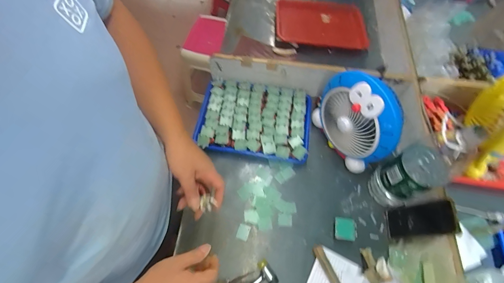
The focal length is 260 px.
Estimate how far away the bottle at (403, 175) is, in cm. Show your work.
Edge pixels: (369, 193), (445, 158)
Actual size ≈ 20.6 cm
Apparent size = √((445 - 369)² + (193 - 158)²) = 84 px
Distance from the camera = focal length × actual size / apparent size = 260 × 20.6 / 84 = 63.8 cm
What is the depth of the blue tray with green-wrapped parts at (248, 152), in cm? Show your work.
Edge pixels: (197, 116), (310, 131)
Actual size ≈ 34.4 cm
Apparent size = √((310 - 197)² + (131 - 116)²) = 114 px
Distance from the camera = focal length × actual size / apparent size = 260 × 34.4 / 114 = 78.5 cm
